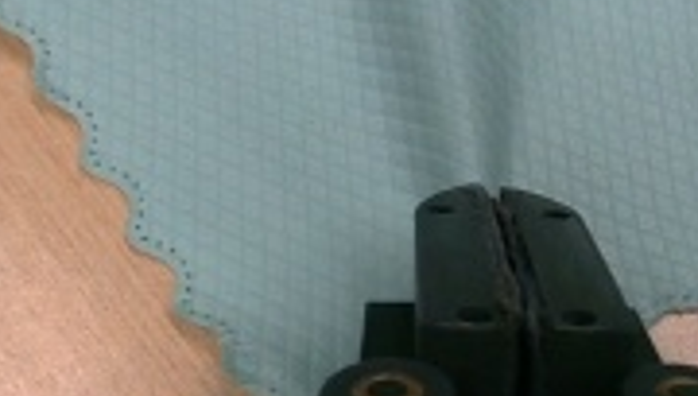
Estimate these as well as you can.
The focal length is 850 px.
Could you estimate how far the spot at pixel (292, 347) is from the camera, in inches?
I'd estimate 4.4 in.
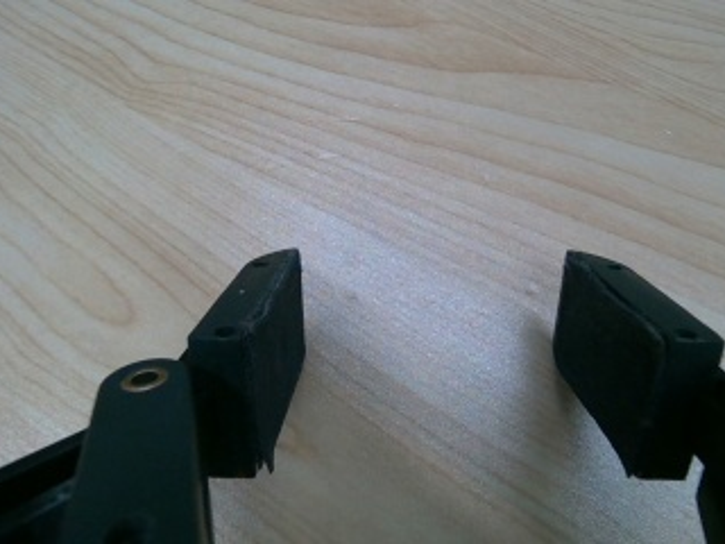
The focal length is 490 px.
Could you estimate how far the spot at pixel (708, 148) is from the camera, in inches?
I'd estimate 5.2 in.
